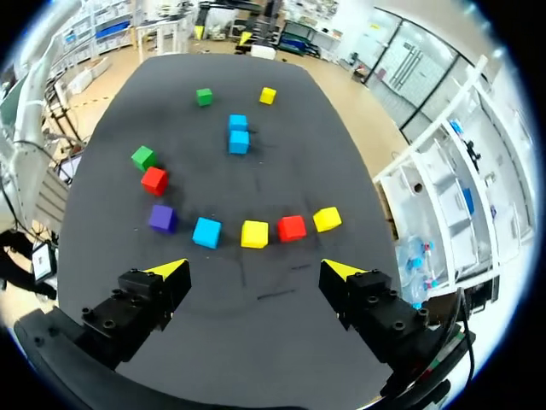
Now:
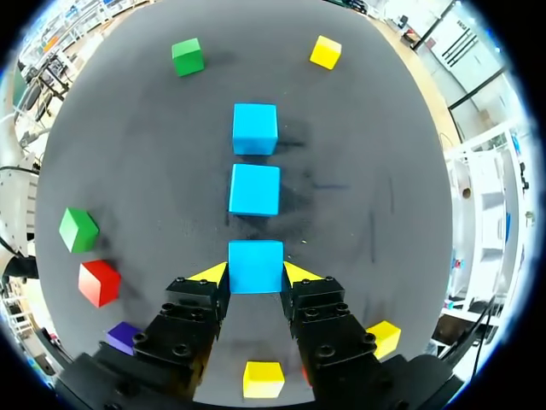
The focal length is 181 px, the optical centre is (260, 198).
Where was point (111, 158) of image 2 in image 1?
[166, 134]
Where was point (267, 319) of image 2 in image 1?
[249, 196]
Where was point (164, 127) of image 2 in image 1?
[196, 125]
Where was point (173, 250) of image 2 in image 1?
[203, 166]
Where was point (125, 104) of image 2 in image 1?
[171, 114]
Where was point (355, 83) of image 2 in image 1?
[283, 109]
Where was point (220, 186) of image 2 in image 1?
[224, 144]
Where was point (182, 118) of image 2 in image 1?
[205, 122]
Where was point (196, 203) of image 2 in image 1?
[214, 150]
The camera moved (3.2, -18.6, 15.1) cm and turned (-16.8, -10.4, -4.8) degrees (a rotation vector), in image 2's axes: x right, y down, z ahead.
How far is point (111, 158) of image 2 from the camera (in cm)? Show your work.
Match in image 1: (166, 134)
Lens distortion: too large to triangulate
Depth by eye ~ 13.0 cm
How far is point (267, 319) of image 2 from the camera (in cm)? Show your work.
Match in image 1: (249, 196)
Lens distortion: too large to triangulate
Depth by eye ~ 12.5 cm
